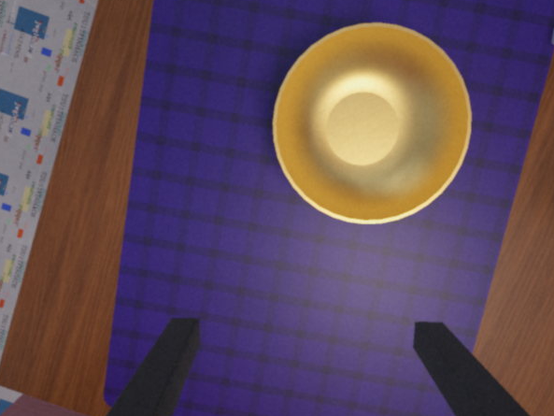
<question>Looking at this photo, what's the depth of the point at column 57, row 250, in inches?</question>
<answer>About 17.5 in from the camera.</answer>
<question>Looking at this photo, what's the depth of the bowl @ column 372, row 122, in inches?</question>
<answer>About 16.1 in from the camera.</answer>
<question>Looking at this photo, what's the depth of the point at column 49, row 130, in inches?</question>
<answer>About 41.4 in from the camera.</answer>
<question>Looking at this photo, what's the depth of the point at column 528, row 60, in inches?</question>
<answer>About 15.7 in from the camera.</answer>
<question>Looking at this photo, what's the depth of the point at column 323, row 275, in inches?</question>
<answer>About 17.3 in from the camera.</answer>
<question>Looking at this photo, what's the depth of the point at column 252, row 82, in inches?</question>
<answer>About 16.2 in from the camera.</answer>
